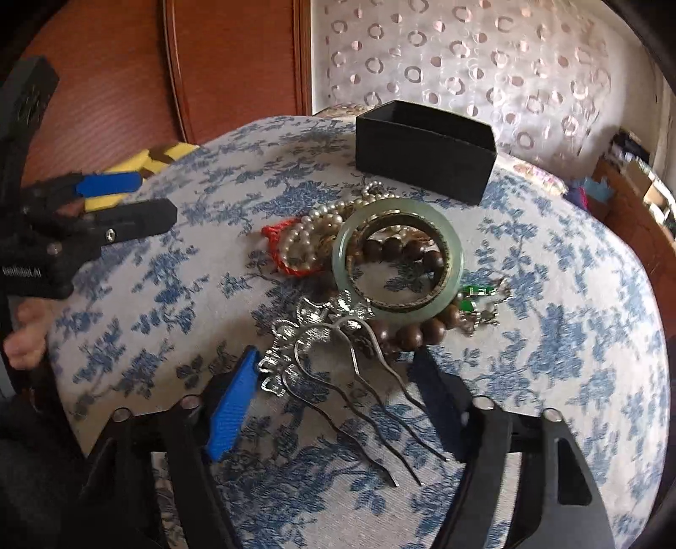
Farther one, the spot at (x=278, y=455) or the spot at (x=210, y=290)? Answer: The spot at (x=210, y=290)
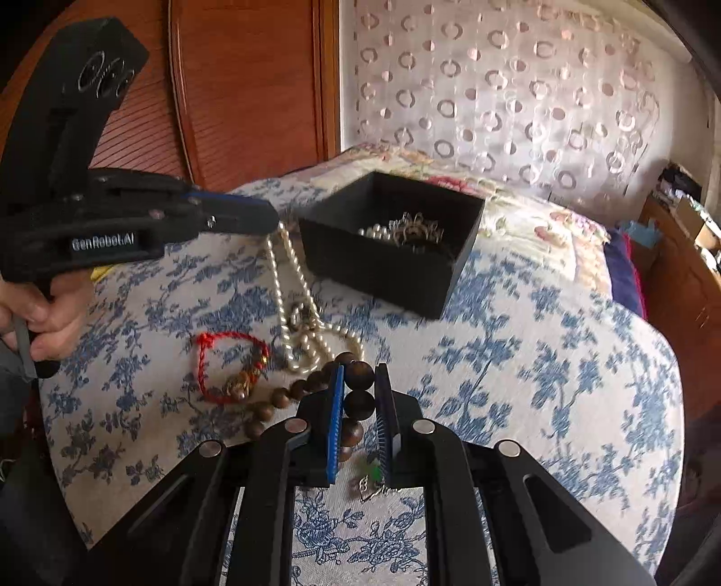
Farther one, the spot at (x=490, y=221) or the spot at (x=155, y=440)? Answer: The spot at (x=490, y=221)
